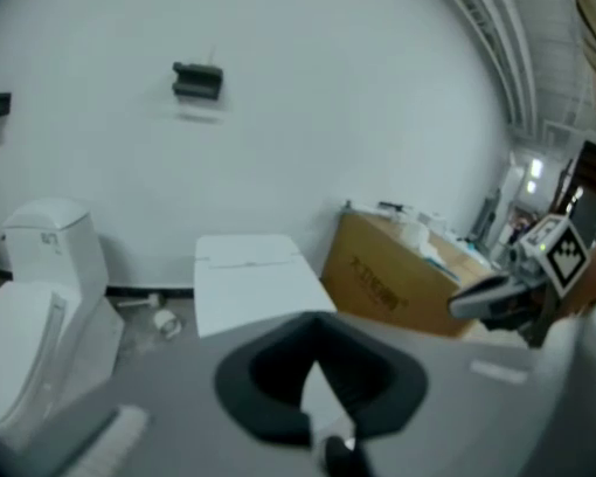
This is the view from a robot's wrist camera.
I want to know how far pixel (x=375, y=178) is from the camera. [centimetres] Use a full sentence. By my estimate, pixel (x=375, y=178) is 96.8 cm from the camera.
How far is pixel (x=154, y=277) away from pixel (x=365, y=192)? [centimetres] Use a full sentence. distance from pixel (x=154, y=277) to pixel (x=365, y=192) is roughly 127.2 cm
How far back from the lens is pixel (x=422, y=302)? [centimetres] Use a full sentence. By my estimate, pixel (x=422, y=302) is 54.8 cm from the camera.
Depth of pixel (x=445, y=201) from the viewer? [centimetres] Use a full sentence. In camera coordinates, pixel (x=445, y=201) has a depth of 144.6 cm.
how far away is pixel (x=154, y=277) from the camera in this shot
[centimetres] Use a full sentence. Pixel (x=154, y=277) appears at a camera distance of 79.2 cm.
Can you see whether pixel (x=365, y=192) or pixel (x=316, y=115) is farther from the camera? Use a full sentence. Seen from the camera, of pixel (x=365, y=192) and pixel (x=316, y=115) the further one is pixel (x=365, y=192).
